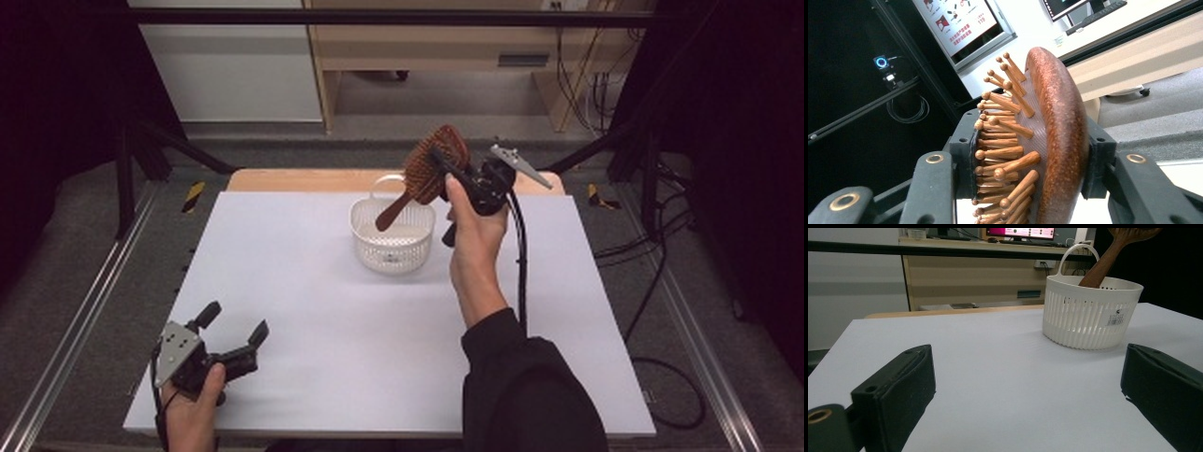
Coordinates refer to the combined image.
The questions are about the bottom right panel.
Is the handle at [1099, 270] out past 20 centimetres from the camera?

yes

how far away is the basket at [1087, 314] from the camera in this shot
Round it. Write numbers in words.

thirty centimetres

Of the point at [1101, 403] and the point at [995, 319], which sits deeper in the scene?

the point at [995, 319]

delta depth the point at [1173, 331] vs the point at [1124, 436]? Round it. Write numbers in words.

twenty-five centimetres

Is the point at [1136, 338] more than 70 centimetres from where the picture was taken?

no

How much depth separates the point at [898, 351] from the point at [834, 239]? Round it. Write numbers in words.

seventy-five centimetres

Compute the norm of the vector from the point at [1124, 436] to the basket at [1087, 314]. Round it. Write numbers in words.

seventeen centimetres

